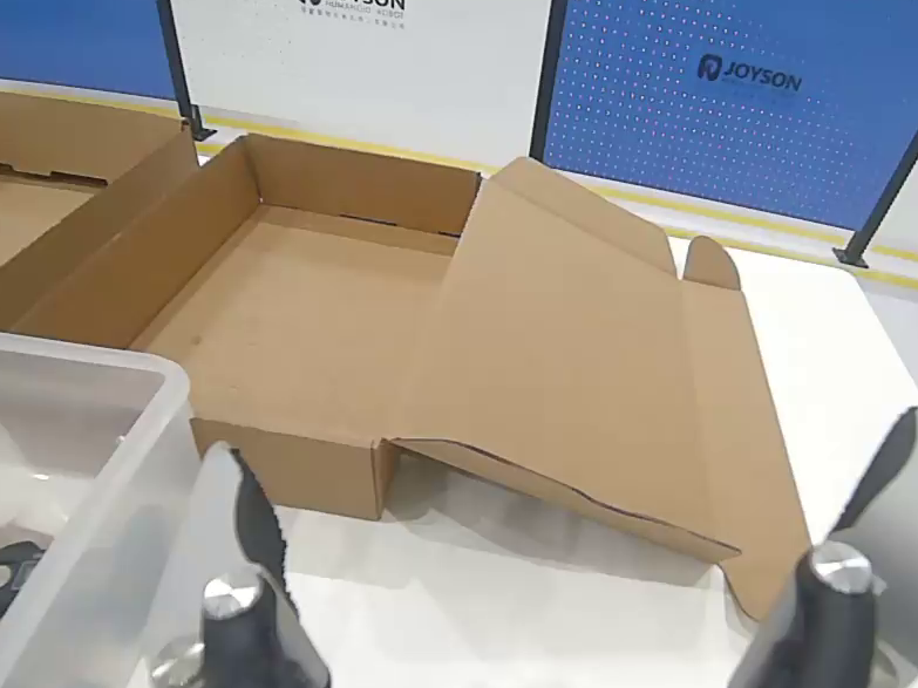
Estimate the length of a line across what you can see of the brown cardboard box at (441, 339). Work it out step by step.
Physical span ≈ 48.1 cm
Endpoints: (91, 256), (776, 420)
Span in the image = √((776 - 91)² + (420 - 256)²) = 704 px
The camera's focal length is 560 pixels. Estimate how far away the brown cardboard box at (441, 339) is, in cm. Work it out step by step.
Distance from the camera = focal length · physical span / span in the image = 560 · 48.1 / 704 = 38.3 cm
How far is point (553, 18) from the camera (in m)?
2.011
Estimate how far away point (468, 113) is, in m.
2.291
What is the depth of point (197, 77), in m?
2.257
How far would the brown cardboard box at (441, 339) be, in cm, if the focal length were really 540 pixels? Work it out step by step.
Distance from the camera = focal length · physical span / span in the image = 540 · 48.1 / 704 = 36.9 cm
